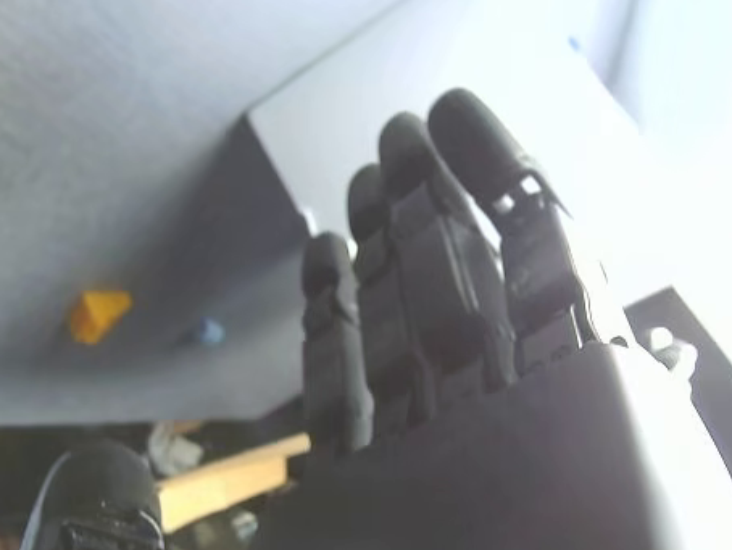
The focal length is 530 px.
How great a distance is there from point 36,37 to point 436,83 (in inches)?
6.32

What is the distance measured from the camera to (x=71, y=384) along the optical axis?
1.456 feet

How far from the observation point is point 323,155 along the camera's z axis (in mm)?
263

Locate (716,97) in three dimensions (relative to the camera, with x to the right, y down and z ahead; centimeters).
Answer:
(22.3, -11.2, 35.1)

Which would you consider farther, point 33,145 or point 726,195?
point 726,195

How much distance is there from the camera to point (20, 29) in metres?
0.195

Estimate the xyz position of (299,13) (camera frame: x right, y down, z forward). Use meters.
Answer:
(-0.030, -0.115, 0.251)

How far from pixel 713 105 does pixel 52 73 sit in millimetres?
376

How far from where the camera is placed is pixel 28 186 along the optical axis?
252 mm

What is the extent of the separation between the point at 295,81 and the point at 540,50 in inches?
4.56

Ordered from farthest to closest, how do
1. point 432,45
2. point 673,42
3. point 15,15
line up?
1. point 673,42
2. point 432,45
3. point 15,15

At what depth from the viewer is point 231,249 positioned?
38.7cm

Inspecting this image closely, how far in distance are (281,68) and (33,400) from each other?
351mm

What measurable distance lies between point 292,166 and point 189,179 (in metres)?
0.073

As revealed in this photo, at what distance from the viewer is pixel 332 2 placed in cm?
25.5

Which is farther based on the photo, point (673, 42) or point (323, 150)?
point (673, 42)

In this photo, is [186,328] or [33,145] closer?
[33,145]

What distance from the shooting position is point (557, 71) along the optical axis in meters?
0.241

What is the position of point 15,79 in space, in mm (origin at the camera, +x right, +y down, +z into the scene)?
(-132, -73, 208)

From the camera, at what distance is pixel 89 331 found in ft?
1.147

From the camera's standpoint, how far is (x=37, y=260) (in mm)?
297

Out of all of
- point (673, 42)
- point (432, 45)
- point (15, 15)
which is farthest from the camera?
point (673, 42)

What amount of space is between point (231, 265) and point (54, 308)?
0.122 m
